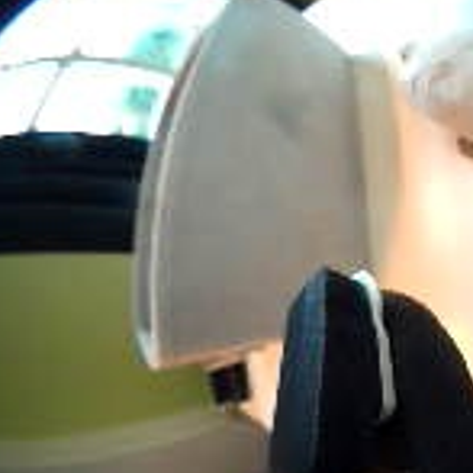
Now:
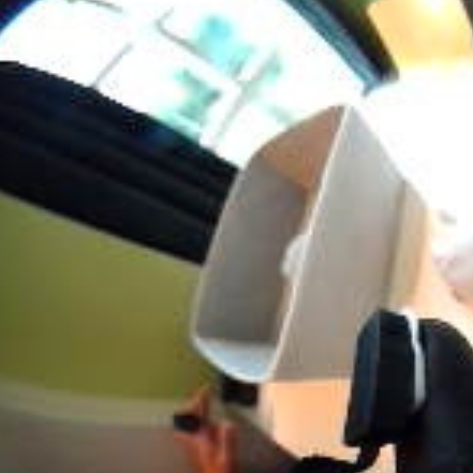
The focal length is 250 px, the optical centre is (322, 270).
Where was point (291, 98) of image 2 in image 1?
hidden
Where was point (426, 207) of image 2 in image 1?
[383, 62]
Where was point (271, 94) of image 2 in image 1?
hidden
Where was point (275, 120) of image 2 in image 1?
hidden
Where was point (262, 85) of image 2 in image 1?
hidden
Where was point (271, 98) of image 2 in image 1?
hidden
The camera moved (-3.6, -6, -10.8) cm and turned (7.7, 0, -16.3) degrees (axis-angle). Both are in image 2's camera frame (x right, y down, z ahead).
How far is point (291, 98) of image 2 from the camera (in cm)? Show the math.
Same point in image 1: hidden, so can't triangulate
Depth by eye ≈ 121.6 cm
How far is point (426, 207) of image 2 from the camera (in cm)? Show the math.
Same point in image 1: (383, 62)
Lens distortion: too large to triangulate
Depth by eye ≈ 33.2 cm
